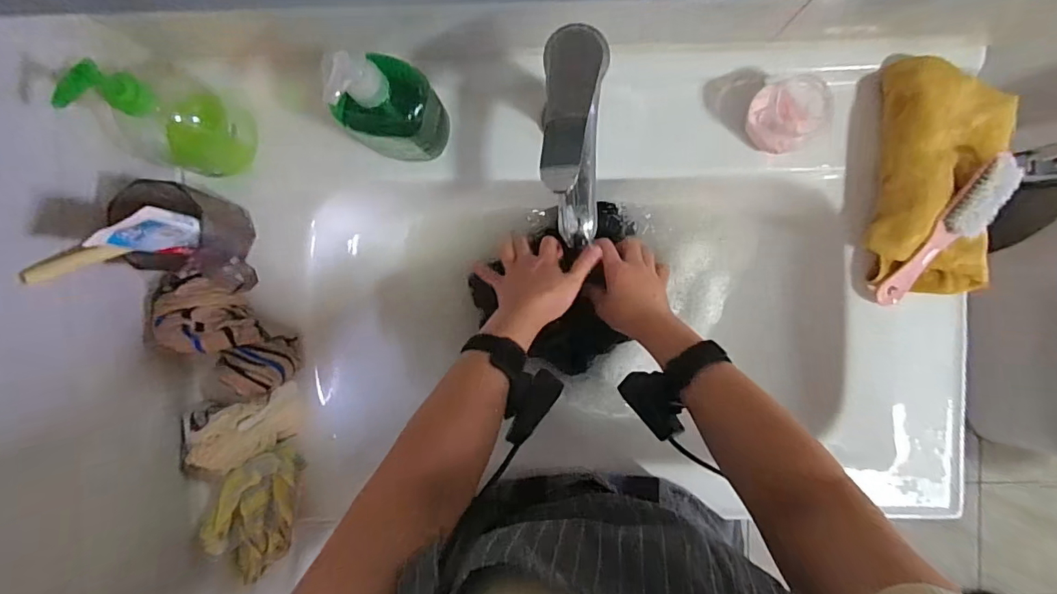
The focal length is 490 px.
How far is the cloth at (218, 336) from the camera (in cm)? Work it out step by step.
Endpoints: (161, 279), (292, 380)
Physical span ~ 16.3 cm
Span in the image = sqrt((292 - 161)**2 + (380 - 279)**2) = 165 px
Depth = focal length * physical span / span in the image = 490 * 16.3 / 165 = 48.4 cm
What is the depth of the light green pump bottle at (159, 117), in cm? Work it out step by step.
Endpoints: (64, 71), (252, 164)
Physical span ~ 18.2 cm
Span in the image = sqrt((252 - 64)**2 + (164 - 71)**2) = 210 px
Depth = focal length * physical span / span in the image = 490 * 18.2 / 210 = 42.5 cm
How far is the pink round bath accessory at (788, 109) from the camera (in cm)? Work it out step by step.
Endpoints: (746, 114), (831, 114)
Physical span ~ 8.1 cm
Span in the image = 831 - 746 = 85 px
Depth = focal length * physical span / span in the image = 490 * 8.1 / 85 = 46.7 cm
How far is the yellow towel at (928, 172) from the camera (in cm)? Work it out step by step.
Endpoints: (943, 58), (922, 293)
Physical span ~ 22.7 cm
Span in the image = sqrt((943 - 922)**2 + (293 - 58)**2) = 236 px
Depth = focal length * physical span / span in the image = 490 * 22.7 / 236 = 47.1 cm
